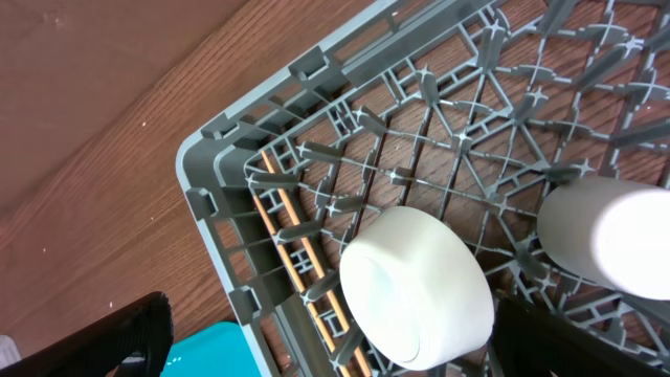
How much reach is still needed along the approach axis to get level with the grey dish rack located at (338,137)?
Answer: Roughly 26.3 centimetres.
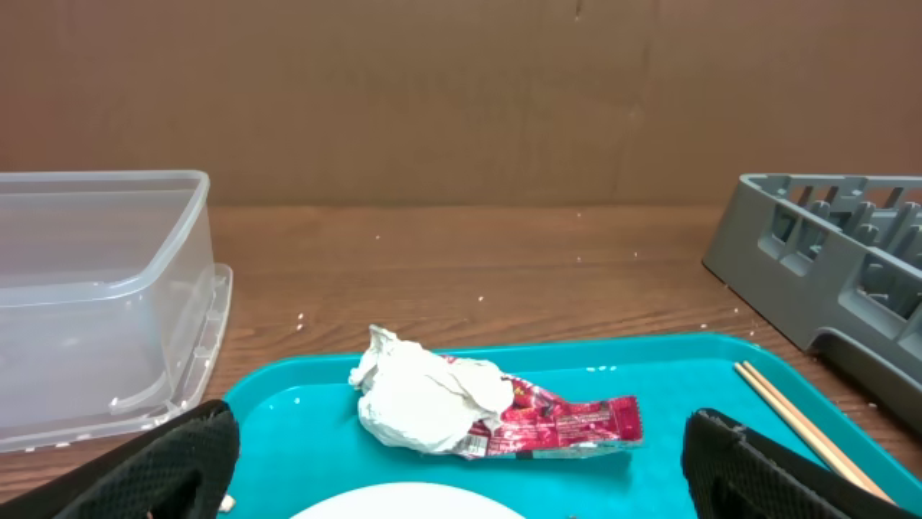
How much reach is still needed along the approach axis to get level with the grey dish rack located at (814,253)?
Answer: Roughly 29.7 centimetres.
